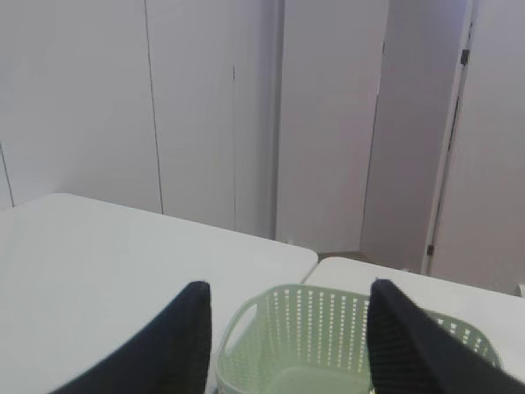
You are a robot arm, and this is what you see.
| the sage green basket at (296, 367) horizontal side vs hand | Right |
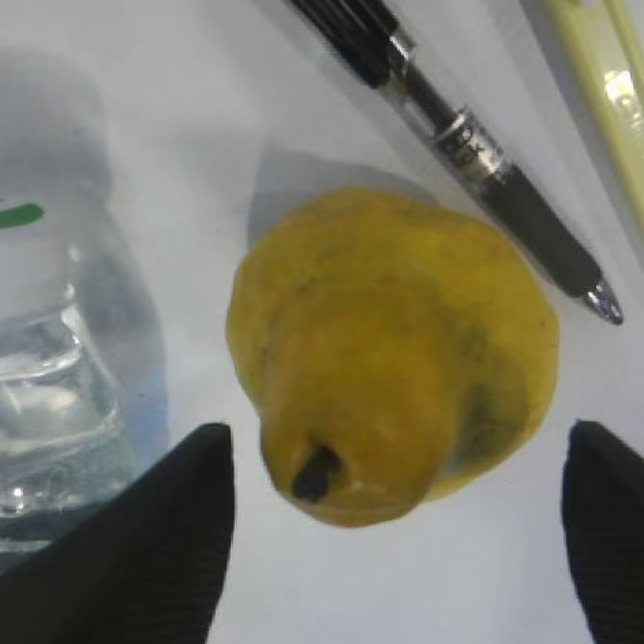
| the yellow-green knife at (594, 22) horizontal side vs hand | Right |
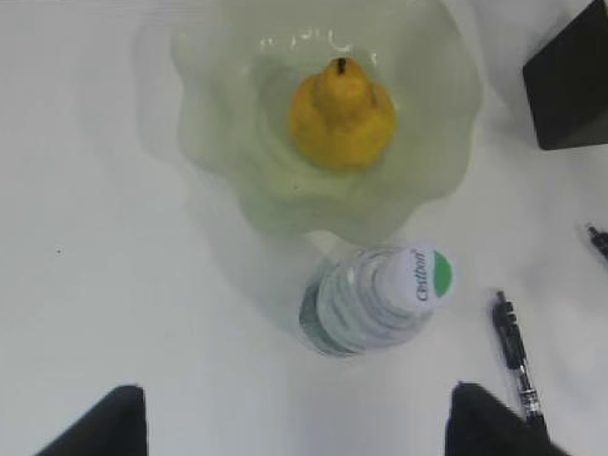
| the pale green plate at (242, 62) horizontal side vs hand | Left |
